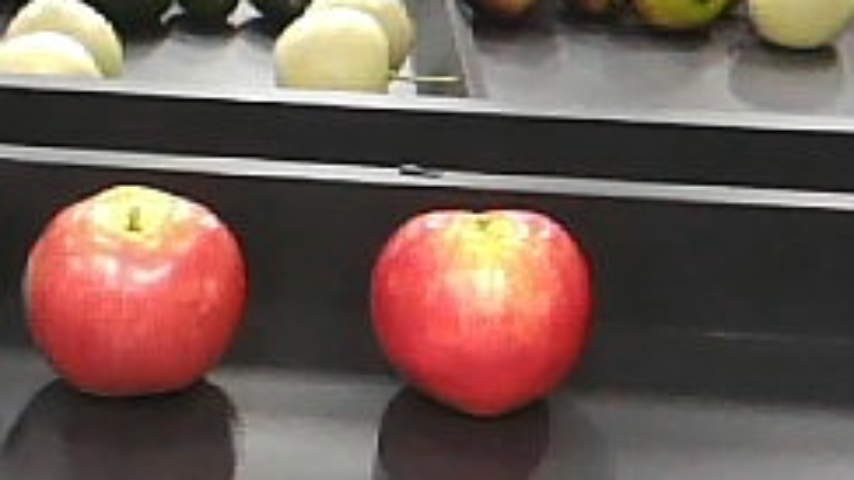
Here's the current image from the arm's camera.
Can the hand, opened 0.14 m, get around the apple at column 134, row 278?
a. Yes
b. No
a
